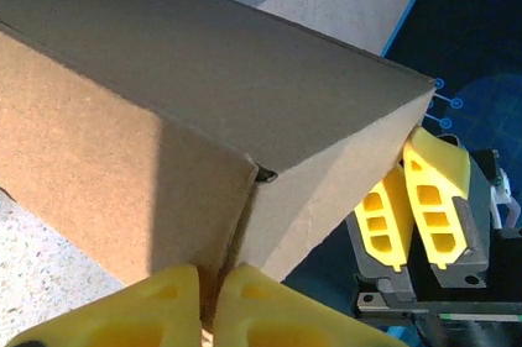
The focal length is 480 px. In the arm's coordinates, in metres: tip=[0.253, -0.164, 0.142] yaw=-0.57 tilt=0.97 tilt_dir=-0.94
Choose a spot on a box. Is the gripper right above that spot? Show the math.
Box: pixel (176, 127)
Going straight down, the gripper lands at: (71, 197)
Error right in the image ~ 0.016 m
Error up in the image ~ 0.022 m
Image right, in the arm's axes = (cos(yaw), sin(yaw)) = (cos(-0.57), sin(-0.57)) = (0.842, -0.540)
Image up, in the arm's axes = (-sin(yaw), cos(yaw)) = (0.540, 0.842)
Move = error right * image right + error up * image up = 0.016 * (0.842, -0.540) + 0.022 * (0.540, 0.842) = (0.025, 0.010) m
Target = tip + move = (0.253, -0.164) + (0.025, 0.010) = (0.278, -0.154) m
Length of the move = sqrt(0.025**2 + 0.010**2) = 0.027 m
Lined up (within 0.02 m)? 0.027 >= 0.02, so no
